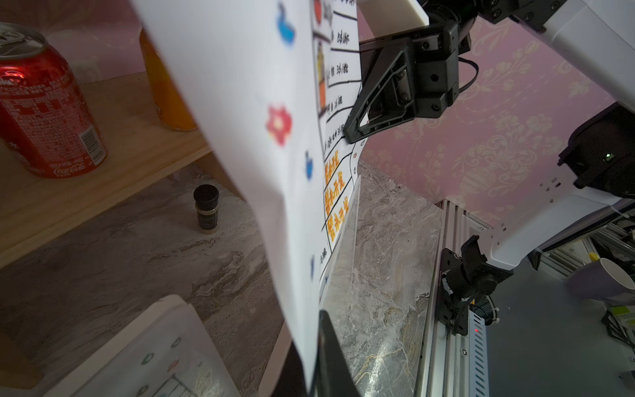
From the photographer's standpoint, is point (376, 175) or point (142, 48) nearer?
point (142, 48)

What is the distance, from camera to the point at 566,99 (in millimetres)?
519

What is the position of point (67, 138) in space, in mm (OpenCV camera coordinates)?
(-229, -49, 205)

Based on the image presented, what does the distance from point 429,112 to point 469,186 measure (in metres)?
0.645

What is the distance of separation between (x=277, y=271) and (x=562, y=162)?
1.513ft

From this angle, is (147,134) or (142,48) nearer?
(142,48)

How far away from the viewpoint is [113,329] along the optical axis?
13.12 inches

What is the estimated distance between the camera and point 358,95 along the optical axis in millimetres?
193

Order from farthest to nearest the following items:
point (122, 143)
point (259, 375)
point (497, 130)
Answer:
1. point (497, 130)
2. point (259, 375)
3. point (122, 143)

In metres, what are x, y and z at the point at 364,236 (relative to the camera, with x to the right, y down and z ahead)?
(0.128, 0.101, 0.579)

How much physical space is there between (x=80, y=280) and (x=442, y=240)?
2.636 ft

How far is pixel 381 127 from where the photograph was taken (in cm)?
21.2

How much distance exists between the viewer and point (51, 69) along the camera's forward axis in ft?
0.581

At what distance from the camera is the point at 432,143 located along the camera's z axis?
2.313 feet

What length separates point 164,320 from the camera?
11.5 cm

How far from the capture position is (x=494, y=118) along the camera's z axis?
599 mm

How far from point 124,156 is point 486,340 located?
2.405 ft
